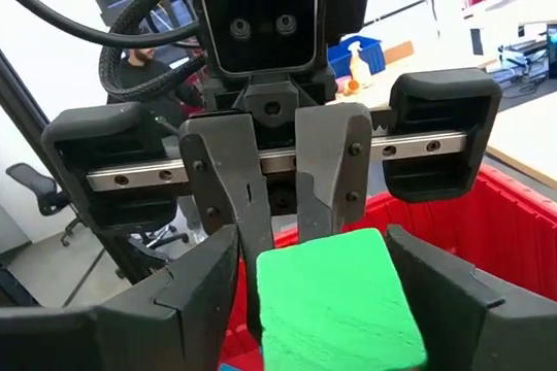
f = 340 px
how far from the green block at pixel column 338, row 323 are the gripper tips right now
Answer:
4.1 centimetres
